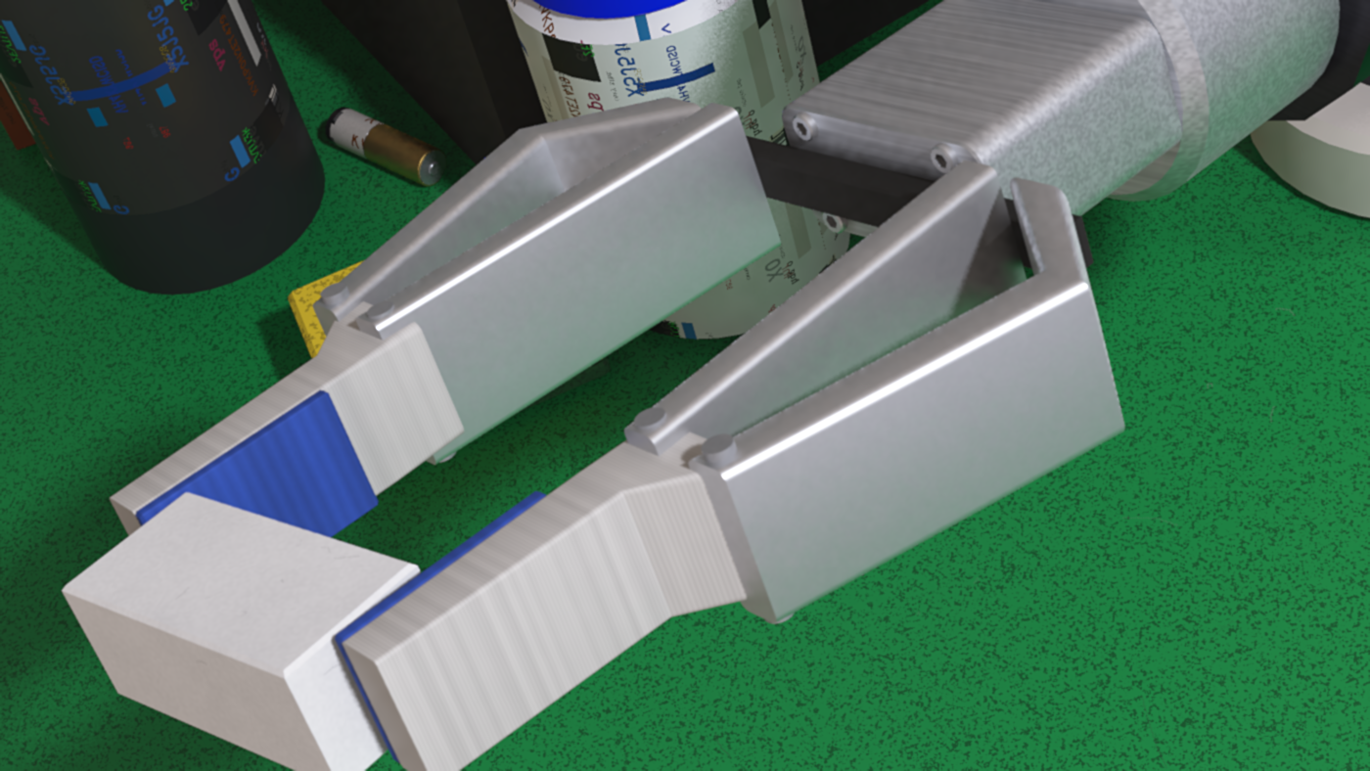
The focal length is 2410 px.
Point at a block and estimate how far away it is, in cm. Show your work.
Location: (240, 629)
Edges: (205, 730), (272, 519)
Size in the image = sqrt((272 - 205)**2 + (730 - 519)**2) = 221 px
Actual size ~ 3.1 cm
Distance from the camera = focal length * actual size / size in the image = 2410 * 3.1 / 221 = 33.8 cm
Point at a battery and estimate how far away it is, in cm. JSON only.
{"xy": [386, 146], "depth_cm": 86.9}
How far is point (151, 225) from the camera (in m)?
0.833
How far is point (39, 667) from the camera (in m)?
0.754
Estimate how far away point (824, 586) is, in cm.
32.9
